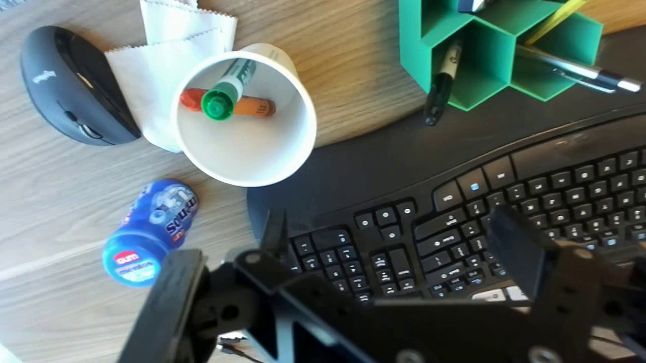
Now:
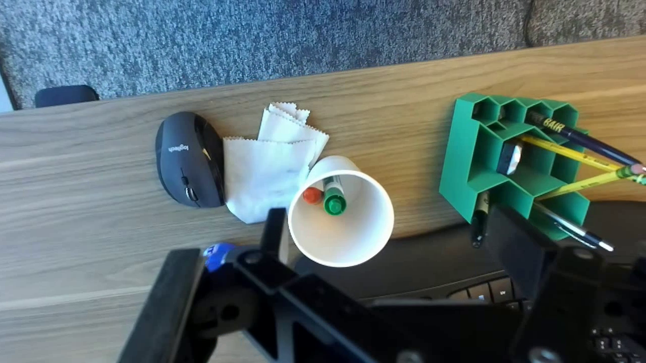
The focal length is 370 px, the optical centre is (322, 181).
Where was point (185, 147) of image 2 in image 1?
[52, 73]
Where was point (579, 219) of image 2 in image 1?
[589, 54]
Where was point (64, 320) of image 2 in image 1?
[38, 287]
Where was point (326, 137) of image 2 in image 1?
[233, 21]
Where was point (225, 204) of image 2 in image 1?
[142, 136]
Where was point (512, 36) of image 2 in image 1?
out of view
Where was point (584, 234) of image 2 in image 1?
[597, 75]
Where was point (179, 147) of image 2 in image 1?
[44, 75]
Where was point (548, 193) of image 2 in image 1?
[538, 26]
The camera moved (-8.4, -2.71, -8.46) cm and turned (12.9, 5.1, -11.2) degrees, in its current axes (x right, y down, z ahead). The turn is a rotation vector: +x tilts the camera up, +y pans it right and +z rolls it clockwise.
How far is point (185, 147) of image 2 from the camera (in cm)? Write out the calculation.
Match in image 1: (52, 73)
Lens distortion: small
Without the rotation = (52, 73) rotated by (-12.9, -5.1, 11.2) degrees = (35, 101)
Shift in x = 35 - 185 = -150 px
Pixels from centre = 35 - 322 = -287 px
Depth = (focal length × move right - pixels from centre × move ahead) / shift = (370 × (-8.4) - (-287) × (-8.46)) / (-150) = (-3108 - 2428.02) / (-150) = -5536.02 / (-150) = 36.9 cm
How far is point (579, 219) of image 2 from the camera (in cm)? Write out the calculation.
Match in image 1: (589, 54)
Lens distortion: small
Without the rotation = (589, 54) rotated by (-12.9, -5.1, 11.2) degrees = (544, 191)
Shift in x = 544 - 579 = -35 px
Pixels from centre = 544 - 322 = 222 px
Depth = (focal length × move right - pixels from centre × move ahead) / shift = (370 × (-8.4) - 222 × (-8.46)) / (-35) = (-3108 - (-1878.12)) / (-35) = -1229.88 / (-35) = 35.1 cm
